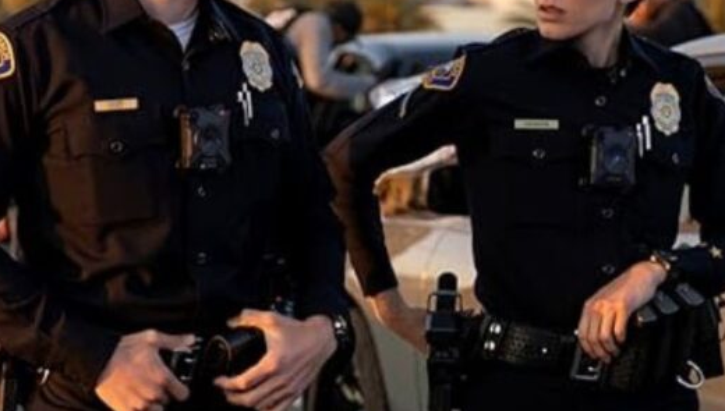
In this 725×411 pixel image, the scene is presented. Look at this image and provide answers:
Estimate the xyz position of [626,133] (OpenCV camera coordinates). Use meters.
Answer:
(0.46, -0.13, 4.29)

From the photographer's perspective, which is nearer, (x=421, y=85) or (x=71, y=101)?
(x=71, y=101)

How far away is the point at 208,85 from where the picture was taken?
388 centimetres

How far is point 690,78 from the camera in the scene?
4.46m

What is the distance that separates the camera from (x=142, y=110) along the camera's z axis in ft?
12.5

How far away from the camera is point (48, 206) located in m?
3.85

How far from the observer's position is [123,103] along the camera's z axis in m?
3.80

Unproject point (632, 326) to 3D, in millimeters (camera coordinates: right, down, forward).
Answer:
(455, 205, 4165)

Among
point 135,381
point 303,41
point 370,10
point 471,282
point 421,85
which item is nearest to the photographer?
point 135,381

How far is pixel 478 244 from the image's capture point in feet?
14.6

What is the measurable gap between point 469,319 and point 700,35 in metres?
7.76

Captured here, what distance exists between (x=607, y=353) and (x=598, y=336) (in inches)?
1.7

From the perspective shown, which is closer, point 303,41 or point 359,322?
point 359,322

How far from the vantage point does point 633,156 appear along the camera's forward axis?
14.0 feet

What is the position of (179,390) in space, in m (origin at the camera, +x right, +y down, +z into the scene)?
(-0.27, 0.28, 3.68)

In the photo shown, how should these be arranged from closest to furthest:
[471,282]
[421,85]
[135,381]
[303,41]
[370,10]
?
1. [135,381]
2. [421,85]
3. [471,282]
4. [303,41]
5. [370,10]

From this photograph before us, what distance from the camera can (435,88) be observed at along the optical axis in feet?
14.7

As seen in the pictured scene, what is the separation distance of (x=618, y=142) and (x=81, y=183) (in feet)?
3.26

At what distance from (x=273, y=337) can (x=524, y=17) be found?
102 ft

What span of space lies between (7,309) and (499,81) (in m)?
1.12

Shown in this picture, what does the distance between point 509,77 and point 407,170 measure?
1.89 metres

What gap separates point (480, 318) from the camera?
4.40 metres

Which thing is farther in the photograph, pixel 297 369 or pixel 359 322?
pixel 359 322
